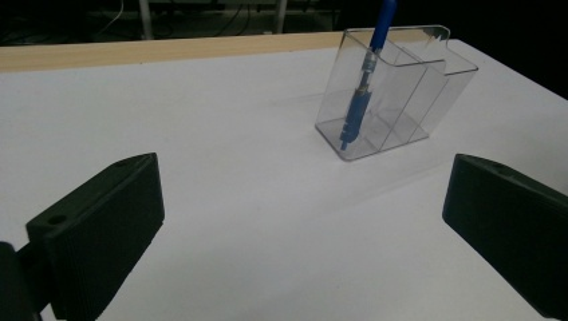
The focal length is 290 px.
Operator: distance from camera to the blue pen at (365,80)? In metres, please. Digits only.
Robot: 0.229
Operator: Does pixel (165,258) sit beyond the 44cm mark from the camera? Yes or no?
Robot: No.
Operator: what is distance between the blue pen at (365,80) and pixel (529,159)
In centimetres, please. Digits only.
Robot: 25.0
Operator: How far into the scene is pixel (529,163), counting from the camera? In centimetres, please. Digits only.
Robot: 32.7
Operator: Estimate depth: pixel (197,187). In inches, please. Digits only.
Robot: 9.1
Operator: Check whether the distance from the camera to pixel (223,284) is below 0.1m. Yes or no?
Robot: No.
